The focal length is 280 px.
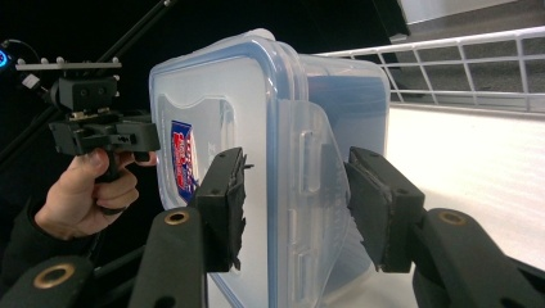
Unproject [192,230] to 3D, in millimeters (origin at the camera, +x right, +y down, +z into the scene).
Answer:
(-18, 18, 64)

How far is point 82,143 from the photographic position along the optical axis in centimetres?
24.0

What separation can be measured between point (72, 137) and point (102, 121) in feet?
0.15

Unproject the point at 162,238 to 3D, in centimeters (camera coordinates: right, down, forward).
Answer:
(-2.4, 1.9, 6.2)

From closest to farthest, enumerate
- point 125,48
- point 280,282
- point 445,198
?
1. point 280,282
2. point 445,198
3. point 125,48

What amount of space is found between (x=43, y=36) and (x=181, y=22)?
45.7cm

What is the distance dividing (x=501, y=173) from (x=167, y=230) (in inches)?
15.61

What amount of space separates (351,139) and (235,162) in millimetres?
63

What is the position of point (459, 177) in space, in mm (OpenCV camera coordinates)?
(239, 31, 354)

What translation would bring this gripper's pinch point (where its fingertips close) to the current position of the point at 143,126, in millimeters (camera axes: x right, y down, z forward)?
(-116, -29, 120)

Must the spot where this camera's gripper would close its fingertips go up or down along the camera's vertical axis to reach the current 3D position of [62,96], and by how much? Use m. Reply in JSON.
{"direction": "up", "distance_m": 0.061}

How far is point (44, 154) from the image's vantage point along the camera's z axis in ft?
3.17

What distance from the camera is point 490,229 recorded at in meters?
0.30

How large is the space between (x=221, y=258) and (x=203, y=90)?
5.04 inches

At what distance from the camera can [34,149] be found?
0.94 metres

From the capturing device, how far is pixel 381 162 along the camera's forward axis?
0.09 meters

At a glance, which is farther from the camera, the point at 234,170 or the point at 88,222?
the point at 88,222

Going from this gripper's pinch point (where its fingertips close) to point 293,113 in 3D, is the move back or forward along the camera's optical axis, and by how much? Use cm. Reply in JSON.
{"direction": "back", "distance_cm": 2.3}

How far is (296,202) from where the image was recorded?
97mm

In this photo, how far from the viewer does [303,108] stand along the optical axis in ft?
0.30

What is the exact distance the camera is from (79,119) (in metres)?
0.27

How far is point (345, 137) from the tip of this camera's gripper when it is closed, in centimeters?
3.2

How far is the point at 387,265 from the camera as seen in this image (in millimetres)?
75

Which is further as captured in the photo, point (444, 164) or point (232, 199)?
point (444, 164)

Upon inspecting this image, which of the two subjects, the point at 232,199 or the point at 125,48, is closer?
the point at 232,199

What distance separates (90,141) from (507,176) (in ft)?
1.45

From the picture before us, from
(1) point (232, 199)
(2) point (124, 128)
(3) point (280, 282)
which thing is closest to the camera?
(1) point (232, 199)
